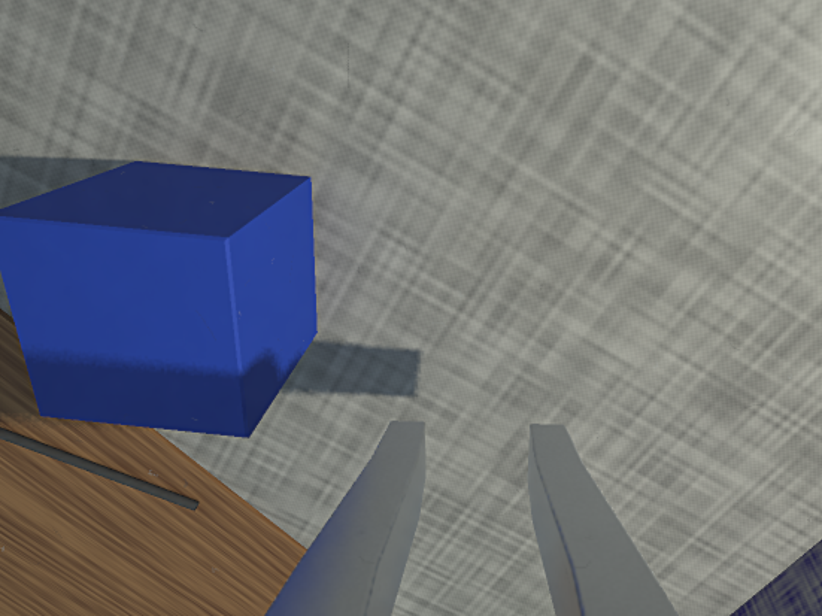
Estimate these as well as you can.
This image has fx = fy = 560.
Input: Is the block seen at (163, 294) sitting left or right of the fingertips?
Output: Left
Input: State the distance between the gripper fingertips and pixel (6, 97). [mm]
Output: 161 mm
Input: Pixel (743, 240) is the target. How far do I shift sideways and vertically to align? [mm]
Output: Right by 75 mm, then up by 49 mm
Input: Align with pixel (751, 196): left or right?
Output: Right
Input: How far is it, along the gripper's heading, from the fingertips to pixel (743, 240)? [mm]
Output: 29 mm
